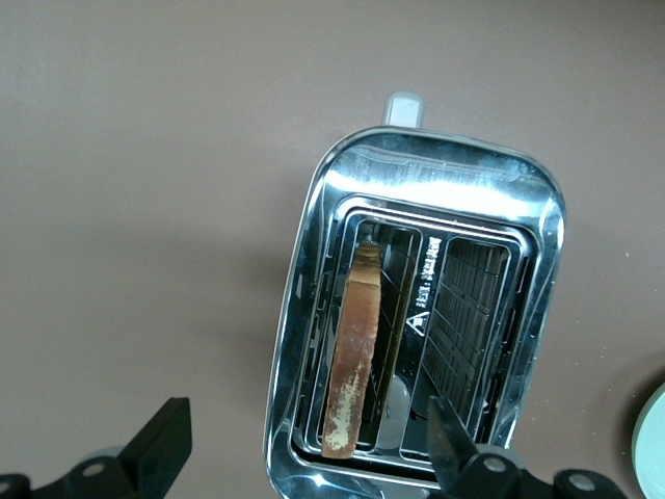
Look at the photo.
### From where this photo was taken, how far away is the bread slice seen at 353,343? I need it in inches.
7.6 in

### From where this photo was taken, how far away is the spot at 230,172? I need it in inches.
15.8 in

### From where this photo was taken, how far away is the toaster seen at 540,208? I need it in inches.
8.9 in

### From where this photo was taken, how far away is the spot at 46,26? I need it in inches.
15.1 in

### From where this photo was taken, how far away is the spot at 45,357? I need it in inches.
16.7 in

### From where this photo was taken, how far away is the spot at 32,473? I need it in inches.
17.4 in

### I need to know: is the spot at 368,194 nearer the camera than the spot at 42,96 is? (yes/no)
Yes

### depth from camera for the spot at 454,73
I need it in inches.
15.4 in

